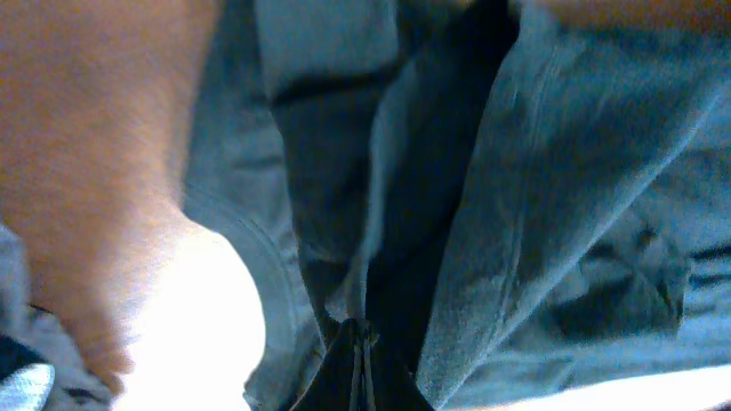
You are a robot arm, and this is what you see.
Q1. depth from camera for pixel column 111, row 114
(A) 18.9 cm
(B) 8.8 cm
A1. (A)

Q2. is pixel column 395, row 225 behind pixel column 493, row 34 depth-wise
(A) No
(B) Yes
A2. (B)

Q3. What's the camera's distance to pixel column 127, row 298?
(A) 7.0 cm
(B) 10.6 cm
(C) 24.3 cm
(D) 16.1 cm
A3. (C)

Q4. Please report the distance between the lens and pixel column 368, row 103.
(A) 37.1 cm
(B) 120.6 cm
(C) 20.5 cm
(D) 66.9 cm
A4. (C)

